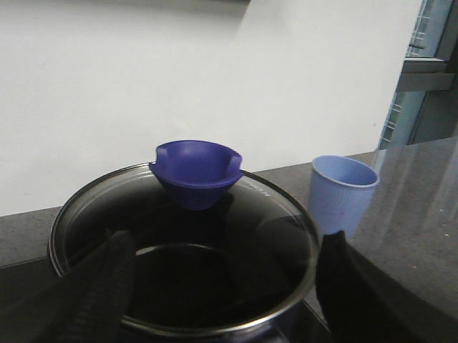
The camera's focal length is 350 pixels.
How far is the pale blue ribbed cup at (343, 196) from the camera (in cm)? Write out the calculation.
Real size ~ 7.1 cm
Opposite edges: (310, 191), (369, 201)
Size in pixels = sqrt((369 - 310)**2 + (201 - 191)**2) = 60 px
Depth = focal length * real size / size in pixels = 350 * 7.1 / 60 = 41.4 cm
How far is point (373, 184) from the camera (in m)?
0.41
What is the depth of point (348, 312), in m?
0.09
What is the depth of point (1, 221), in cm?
42.7
